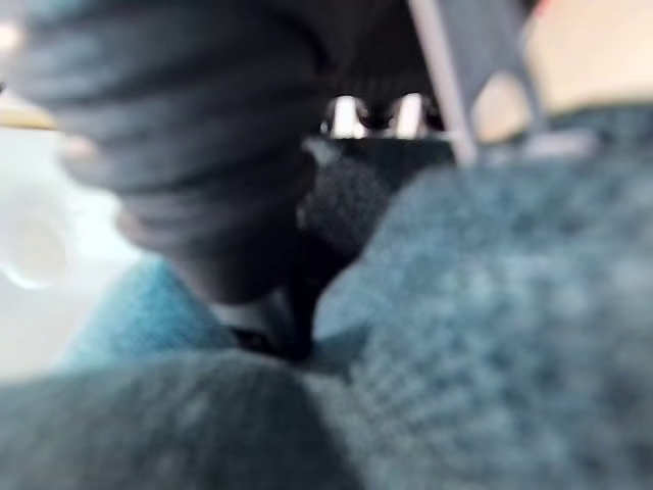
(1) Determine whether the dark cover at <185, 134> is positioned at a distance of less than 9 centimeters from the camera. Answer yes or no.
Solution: Yes.
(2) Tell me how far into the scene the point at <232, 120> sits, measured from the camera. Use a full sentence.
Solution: The distance from the camera to the point at <232, 120> comes out to 5.4 centimeters.
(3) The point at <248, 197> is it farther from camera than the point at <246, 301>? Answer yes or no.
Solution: No.
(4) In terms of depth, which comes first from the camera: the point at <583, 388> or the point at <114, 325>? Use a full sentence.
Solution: Looking at the point at <583, 388> and the point at <114, 325>, what sits nearer the lens is the point at <583, 388>.
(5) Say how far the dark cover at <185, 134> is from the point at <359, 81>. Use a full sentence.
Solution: A straight line from the dark cover at <185, 134> to the point at <359, 81> would be 5.8 centimeters long.
